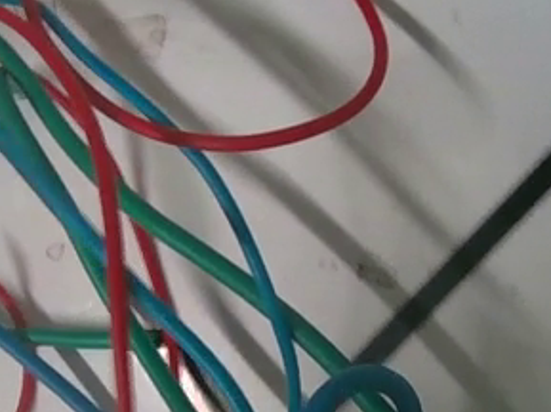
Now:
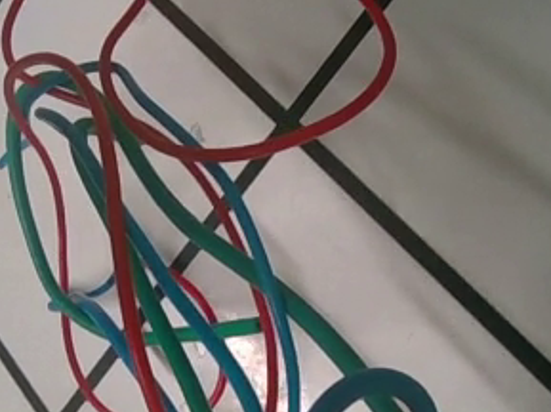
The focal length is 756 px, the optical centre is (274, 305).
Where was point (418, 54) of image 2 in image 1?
[481, 398]
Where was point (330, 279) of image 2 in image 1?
out of view
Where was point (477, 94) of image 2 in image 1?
out of view
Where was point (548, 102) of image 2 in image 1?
out of view
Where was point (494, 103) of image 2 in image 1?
out of view
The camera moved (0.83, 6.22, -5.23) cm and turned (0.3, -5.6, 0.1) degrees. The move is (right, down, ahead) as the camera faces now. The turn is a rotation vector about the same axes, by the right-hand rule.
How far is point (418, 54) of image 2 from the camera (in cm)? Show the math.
Same point in image 1: (481, 398)
Lens distortion: small
With the camera's turn undone = (481, 398) rotated by (-0.3, 5.6, -0.1) degrees = (563, 405)
Disparity in y = 405 - 54 = 351 px
Pixels from centre = 405 - 305 = 100 px
Depth = (focal length · move down - pixels from centre · move ahead) / disparity = (756 · 6.22 - 100 · (-5.23)) / 351 = (4702.32 - (-523)) / 351 = 5225.32 / 351 = 14.9 cm
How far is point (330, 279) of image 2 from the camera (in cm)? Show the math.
Same point in image 1: out of view, so can't triangulate
Estimated depth ≈ 15.7 cm
